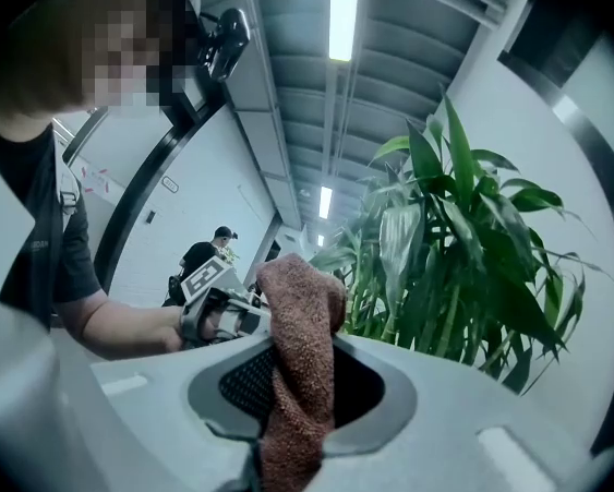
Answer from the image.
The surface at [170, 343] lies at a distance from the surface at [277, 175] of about 304.8 centimeters.
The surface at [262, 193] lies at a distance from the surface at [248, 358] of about 413.2 centimeters.
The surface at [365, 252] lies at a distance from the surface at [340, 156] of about 243.7 centimeters.
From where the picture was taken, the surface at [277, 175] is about 282.0 centimeters away.
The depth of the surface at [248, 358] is 6.5 centimeters.
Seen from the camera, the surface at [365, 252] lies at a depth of 34.9 centimeters.
